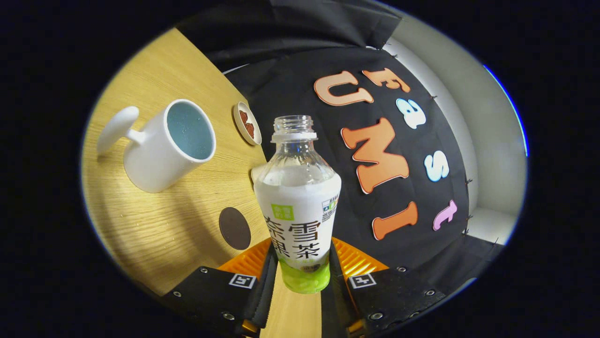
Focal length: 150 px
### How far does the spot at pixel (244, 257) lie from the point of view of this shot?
10.0 cm

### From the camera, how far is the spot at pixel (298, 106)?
71.5 cm

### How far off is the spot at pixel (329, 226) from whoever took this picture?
10.2 cm

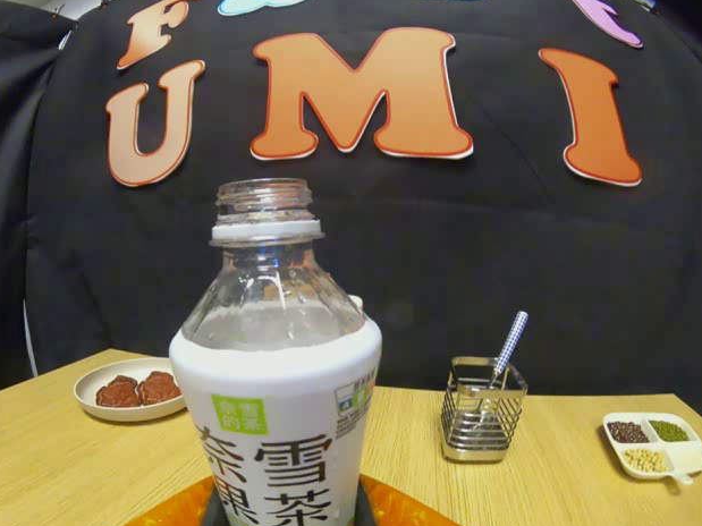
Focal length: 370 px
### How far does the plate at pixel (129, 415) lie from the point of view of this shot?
34.4 cm

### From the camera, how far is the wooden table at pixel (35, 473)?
21.6 cm

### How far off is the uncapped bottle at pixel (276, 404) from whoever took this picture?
7.4 cm

